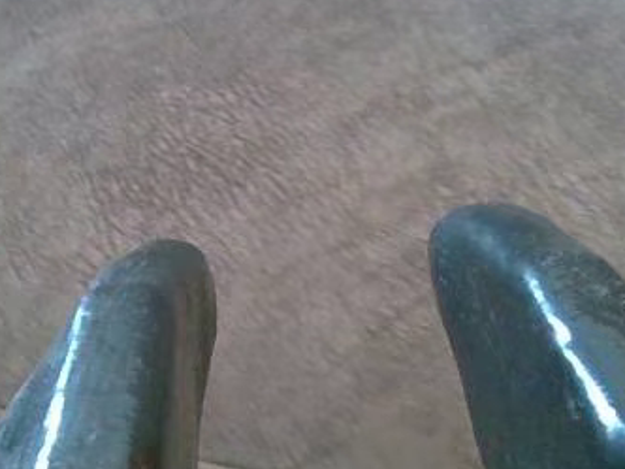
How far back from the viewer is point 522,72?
0.230 metres

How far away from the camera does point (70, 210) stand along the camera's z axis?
221 mm

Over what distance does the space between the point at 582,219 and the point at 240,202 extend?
9.3cm

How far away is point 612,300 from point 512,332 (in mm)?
10

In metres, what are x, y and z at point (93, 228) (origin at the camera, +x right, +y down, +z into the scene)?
(-0.065, -0.002, 0.217)

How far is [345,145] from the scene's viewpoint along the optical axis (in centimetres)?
22.1

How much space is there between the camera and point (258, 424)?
20.5 centimetres

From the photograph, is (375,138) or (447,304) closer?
(447,304)

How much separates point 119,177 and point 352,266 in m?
0.076

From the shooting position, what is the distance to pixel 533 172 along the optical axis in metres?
0.213

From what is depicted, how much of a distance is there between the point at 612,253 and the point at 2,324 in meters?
0.169

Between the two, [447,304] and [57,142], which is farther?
[57,142]

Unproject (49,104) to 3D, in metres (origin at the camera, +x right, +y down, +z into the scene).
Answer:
(-0.086, -0.042, 0.241)

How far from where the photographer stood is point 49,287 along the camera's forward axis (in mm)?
213

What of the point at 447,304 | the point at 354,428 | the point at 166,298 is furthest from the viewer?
the point at 354,428

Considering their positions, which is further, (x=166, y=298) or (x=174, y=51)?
(x=174, y=51)

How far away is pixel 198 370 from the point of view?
0.081 m

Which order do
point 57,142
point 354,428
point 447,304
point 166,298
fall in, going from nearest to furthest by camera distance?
point 166,298 < point 447,304 < point 354,428 < point 57,142

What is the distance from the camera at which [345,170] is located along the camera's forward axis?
0.715 ft

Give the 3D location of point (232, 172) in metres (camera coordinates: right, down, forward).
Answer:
(-0.024, -0.018, 0.221)

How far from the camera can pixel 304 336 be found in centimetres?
20.4

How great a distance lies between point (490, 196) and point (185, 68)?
0.342ft

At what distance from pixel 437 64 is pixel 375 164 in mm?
40
